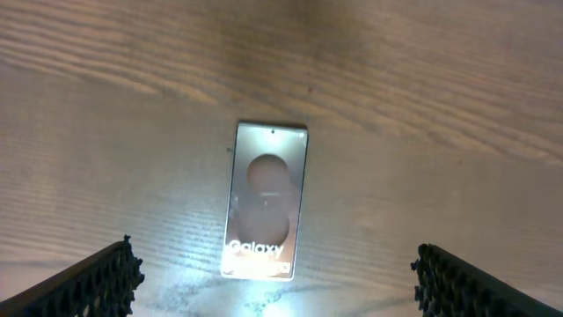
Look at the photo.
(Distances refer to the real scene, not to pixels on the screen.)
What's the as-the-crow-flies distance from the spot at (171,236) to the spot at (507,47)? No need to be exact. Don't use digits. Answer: Forty-four centimetres
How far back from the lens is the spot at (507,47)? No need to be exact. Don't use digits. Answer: Thirty-four centimetres
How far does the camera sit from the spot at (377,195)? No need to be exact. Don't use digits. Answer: Thirty-three centimetres
